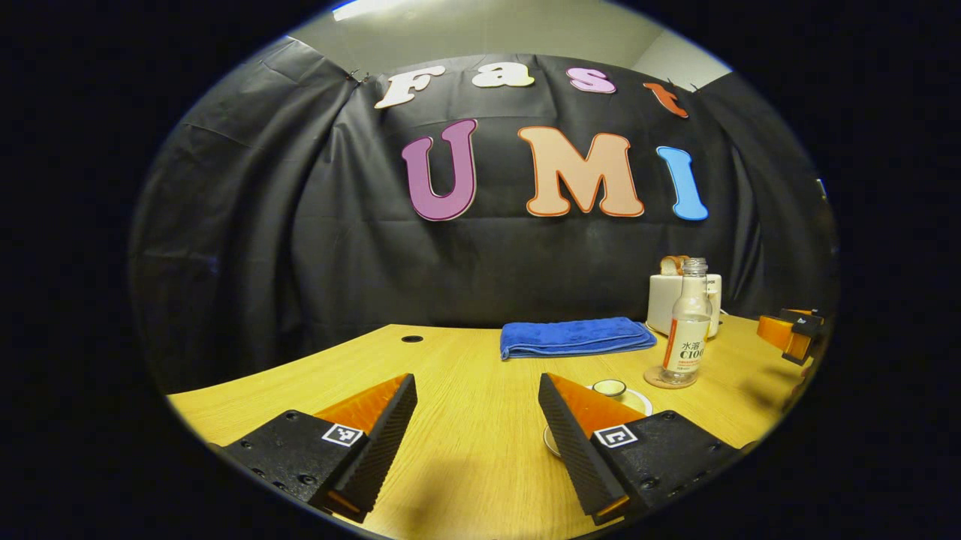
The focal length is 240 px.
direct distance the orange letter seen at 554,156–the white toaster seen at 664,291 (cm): 48.6
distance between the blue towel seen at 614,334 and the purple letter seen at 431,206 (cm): 60.2
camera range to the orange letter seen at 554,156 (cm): 56.1
